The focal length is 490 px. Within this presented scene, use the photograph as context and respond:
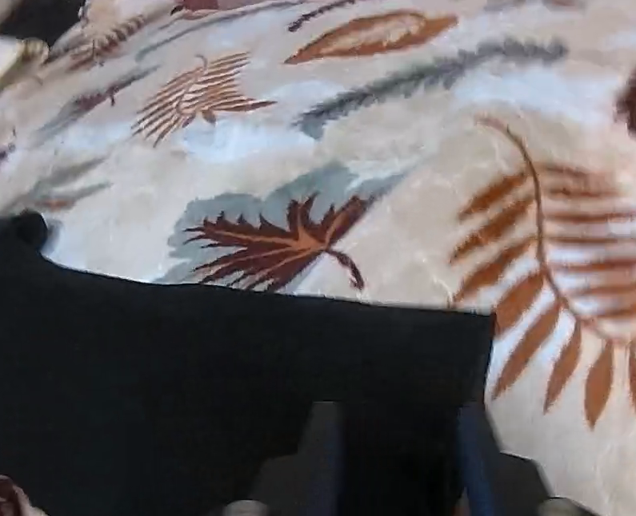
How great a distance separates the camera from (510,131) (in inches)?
9.16

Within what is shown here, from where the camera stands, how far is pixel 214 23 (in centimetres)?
58.5

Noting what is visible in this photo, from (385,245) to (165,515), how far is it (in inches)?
5.74

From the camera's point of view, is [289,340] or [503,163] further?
[503,163]

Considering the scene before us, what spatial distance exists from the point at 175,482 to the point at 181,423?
0.068 ft

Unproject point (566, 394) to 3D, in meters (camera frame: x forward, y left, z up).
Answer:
(0.155, -0.088, -0.049)

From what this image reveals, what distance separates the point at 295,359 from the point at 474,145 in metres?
0.140

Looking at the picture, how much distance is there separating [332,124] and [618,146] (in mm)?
185

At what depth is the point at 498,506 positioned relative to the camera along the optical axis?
73mm

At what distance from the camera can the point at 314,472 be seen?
8.7 cm

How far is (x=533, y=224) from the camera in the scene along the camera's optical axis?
214 mm

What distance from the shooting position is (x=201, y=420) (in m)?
0.159

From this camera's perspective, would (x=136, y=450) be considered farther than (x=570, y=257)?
No

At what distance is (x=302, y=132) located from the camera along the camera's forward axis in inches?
12.89

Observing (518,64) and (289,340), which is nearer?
(289,340)

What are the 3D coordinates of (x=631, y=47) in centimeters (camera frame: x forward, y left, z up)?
(32.4, -25.3, 18.3)

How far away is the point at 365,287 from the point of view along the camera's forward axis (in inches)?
8.39

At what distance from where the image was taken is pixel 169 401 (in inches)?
6.52

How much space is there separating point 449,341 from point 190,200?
0.661 ft

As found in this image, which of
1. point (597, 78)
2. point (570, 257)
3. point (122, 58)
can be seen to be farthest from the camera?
point (122, 58)

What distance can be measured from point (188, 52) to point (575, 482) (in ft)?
1.794

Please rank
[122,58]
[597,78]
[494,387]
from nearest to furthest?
1. [494,387]
2. [597,78]
3. [122,58]

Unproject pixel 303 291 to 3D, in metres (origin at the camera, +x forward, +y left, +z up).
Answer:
(0.227, 0.007, -0.016)
